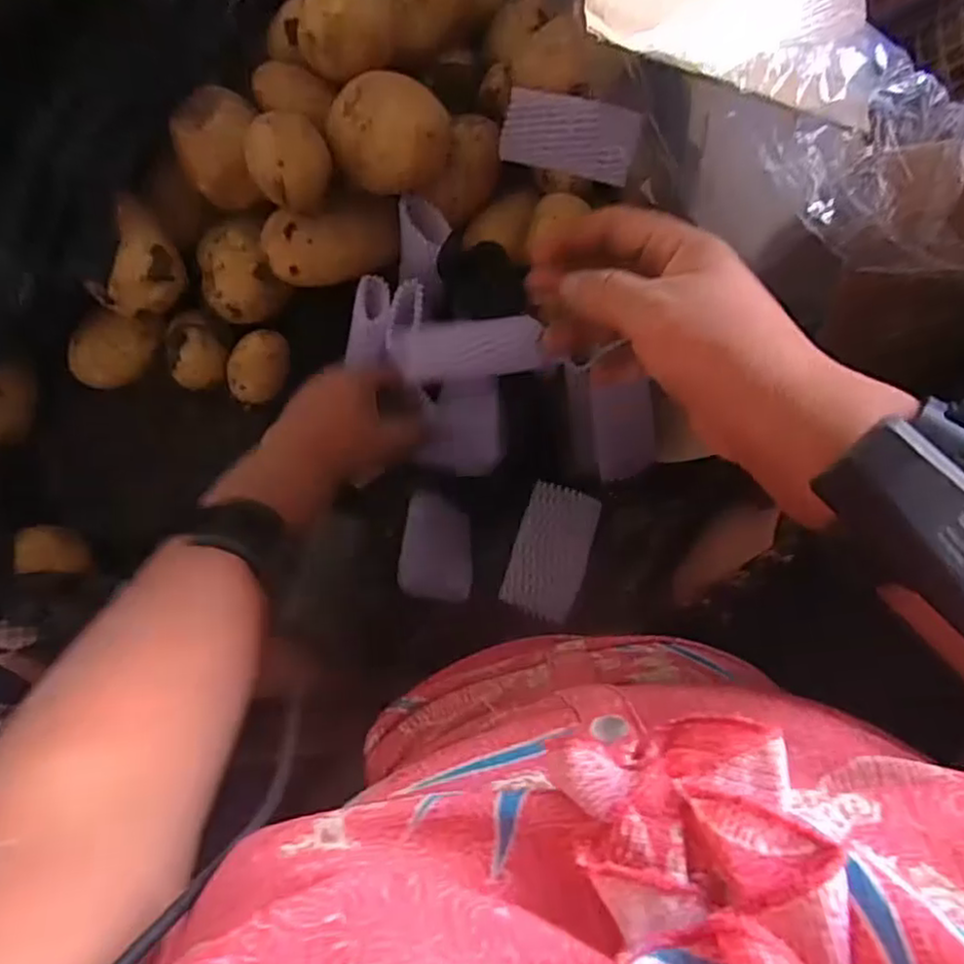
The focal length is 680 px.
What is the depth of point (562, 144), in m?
0.523
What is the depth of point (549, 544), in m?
0.545
